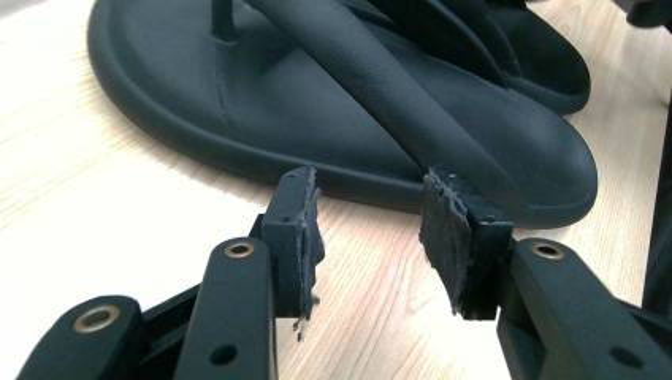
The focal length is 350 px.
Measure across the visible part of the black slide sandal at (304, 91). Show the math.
True size ≈ 27.1 cm
Endpoints: (88, 44), (590, 155)
Apparent size = √((590 − 88)² + (155 − 44)²) = 514 px
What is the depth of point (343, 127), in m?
0.163
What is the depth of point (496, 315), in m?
0.083
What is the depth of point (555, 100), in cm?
24.6
